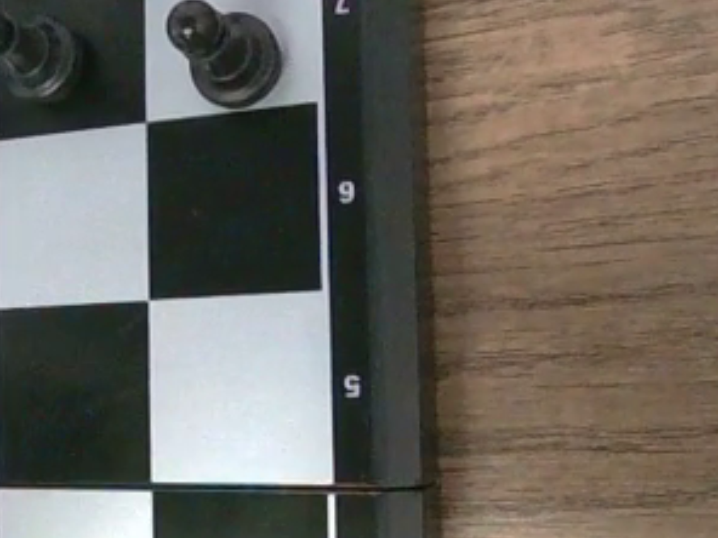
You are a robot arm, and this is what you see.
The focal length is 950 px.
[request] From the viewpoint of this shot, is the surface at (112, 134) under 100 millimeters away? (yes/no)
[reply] no
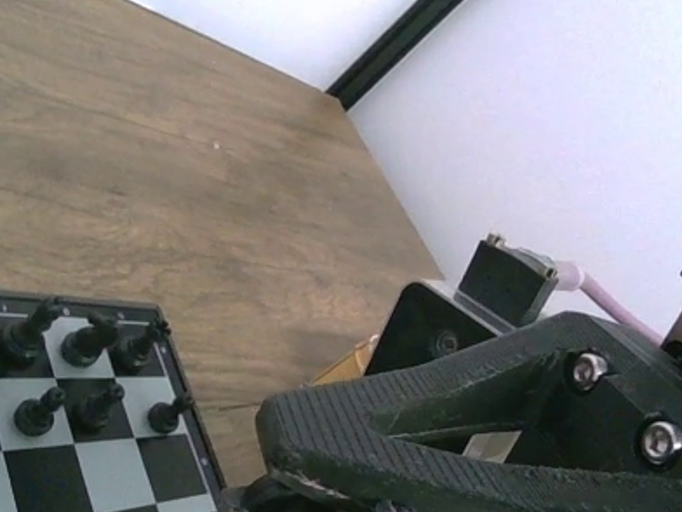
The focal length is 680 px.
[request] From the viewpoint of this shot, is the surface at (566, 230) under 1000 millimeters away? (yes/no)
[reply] yes
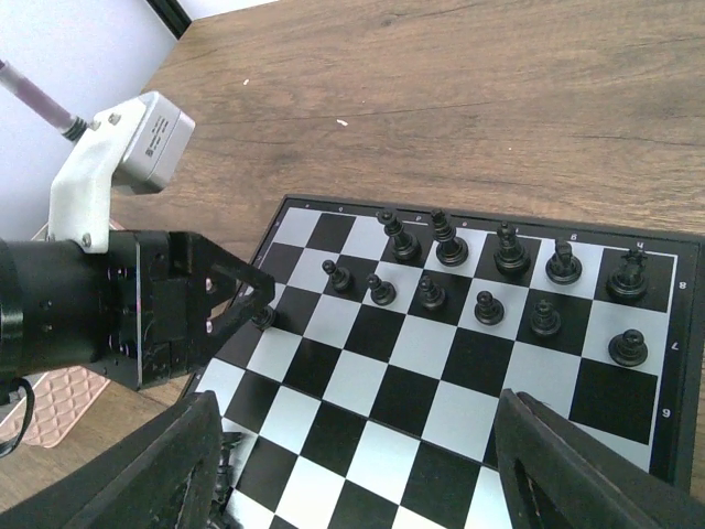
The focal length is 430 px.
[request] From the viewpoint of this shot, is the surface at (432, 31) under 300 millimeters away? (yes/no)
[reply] no
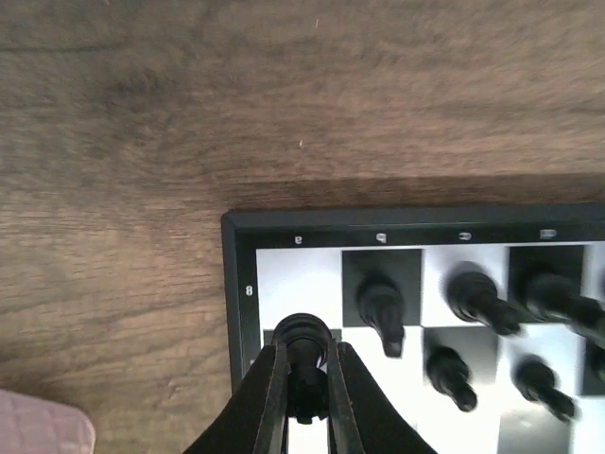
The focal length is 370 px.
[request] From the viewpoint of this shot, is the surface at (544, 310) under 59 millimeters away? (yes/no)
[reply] no
